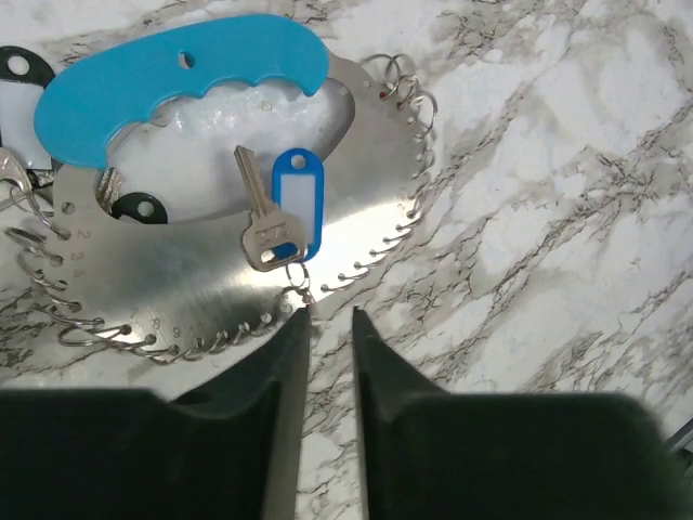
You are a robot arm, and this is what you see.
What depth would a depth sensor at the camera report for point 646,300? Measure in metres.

around 0.384 m

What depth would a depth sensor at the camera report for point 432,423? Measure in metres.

around 0.032 m

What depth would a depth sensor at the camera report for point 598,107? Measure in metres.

around 0.291 m

